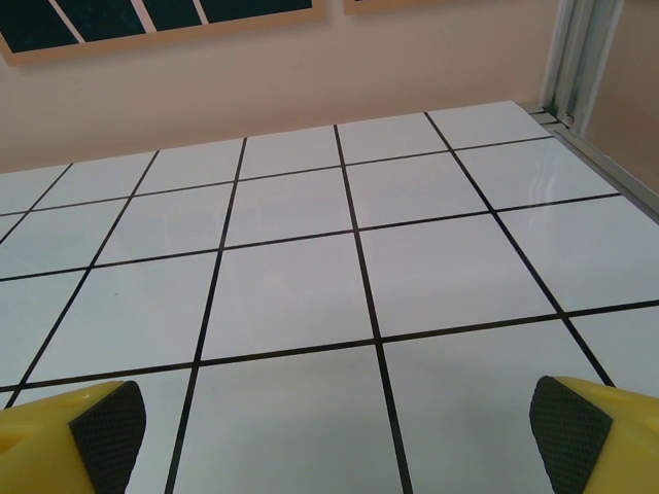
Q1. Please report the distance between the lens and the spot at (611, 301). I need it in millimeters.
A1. I'd say 223 mm.

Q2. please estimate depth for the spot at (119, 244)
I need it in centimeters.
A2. About 32.1 cm from the camera.

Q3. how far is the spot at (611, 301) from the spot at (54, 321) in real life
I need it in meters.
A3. roughly 0.339 m

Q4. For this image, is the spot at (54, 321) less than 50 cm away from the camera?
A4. Yes.

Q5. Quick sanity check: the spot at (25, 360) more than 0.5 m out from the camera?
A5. No.

